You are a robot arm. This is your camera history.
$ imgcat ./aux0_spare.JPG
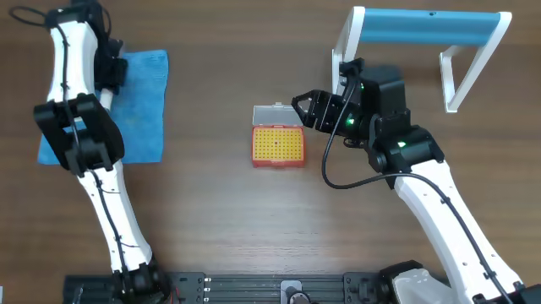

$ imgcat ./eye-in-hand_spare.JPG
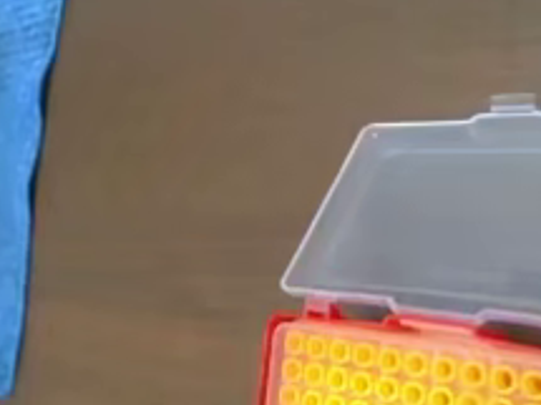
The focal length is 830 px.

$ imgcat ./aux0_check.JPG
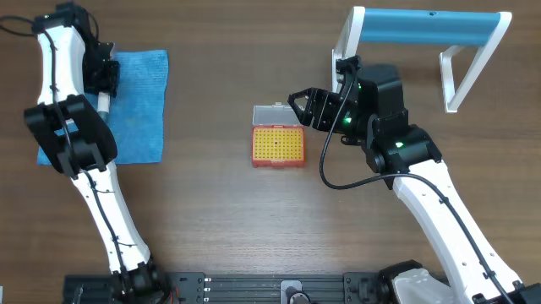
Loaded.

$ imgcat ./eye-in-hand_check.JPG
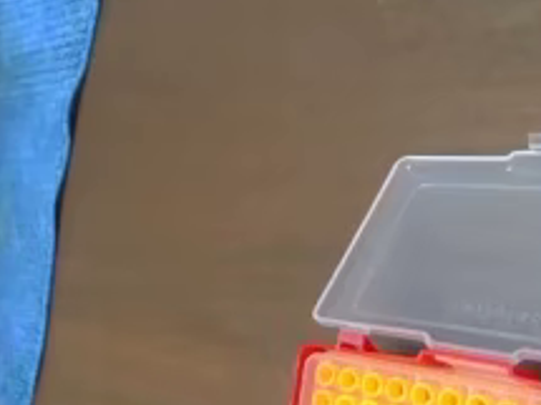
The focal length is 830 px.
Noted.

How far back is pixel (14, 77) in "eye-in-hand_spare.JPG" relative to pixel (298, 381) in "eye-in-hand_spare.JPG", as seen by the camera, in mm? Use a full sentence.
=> Relative to pixel (298, 381) in "eye-in-hand_spare.JPG", pixel (14, 77) in "eye-in-hand_spare.JPG" is further back by 228 millimetres.
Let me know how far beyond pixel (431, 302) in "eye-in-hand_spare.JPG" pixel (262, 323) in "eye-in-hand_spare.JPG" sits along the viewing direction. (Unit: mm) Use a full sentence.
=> Along the viewing axis, pixel (262, 323) in "eye-in-hand_spare.JPG" lies beyond pixel (431, 302) in "eye-in-hand_spare.JPG" by 105 millimetres.
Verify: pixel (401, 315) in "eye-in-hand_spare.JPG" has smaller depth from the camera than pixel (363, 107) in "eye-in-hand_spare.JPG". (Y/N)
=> Y
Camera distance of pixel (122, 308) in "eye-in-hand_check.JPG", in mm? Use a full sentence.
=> The depth at pixel (122, 308) in "eye-in-hand_check.JPG" is 435 millimetres.
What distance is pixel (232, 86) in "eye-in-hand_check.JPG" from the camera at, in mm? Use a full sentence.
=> Pixel (232, 86) in "eye-in-hand_check.JPG" lies at roughly 416 millimetres from the camera.
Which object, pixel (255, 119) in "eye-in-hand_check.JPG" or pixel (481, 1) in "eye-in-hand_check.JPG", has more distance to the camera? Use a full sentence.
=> Of pixel (255, 119) in "eye-in-hand_check.JPG" and pixel (481, 1) in "eye-in-hand_check.JPG", the one farther from the camera is pixel (255, 119) in "eye-in-hand_check.JPG".
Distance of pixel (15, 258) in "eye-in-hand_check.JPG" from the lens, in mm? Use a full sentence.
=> Looking through the camera, pixel (15, 258) in "eye-in-hand_check.JPG" is about 499 millimetres away.
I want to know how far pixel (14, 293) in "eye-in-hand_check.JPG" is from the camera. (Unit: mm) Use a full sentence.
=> Pixel (14, 293) in "eye-in-hand_check.JPG" appears at a camera distance of 494 millimetres.
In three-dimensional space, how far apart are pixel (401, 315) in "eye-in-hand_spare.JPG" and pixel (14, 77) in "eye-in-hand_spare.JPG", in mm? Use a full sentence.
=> Pixel (14, 77) in "eye-in-hand_spare.JPG" lies at a distance from pixel (401, 315) in "eye-in-hand_spare.JPG" of about 341 millimetres.
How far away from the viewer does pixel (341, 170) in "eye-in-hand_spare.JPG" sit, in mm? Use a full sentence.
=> The camera sees pixel (341, 170) in "eye-in-hand_spare.JPG" at a depth of 350 millimetres.
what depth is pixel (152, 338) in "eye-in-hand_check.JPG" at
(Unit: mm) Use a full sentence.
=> Pixel (152, 338) in "eye-in-hand_check.JPG" lies at roughly 417 millimetres from the camera.
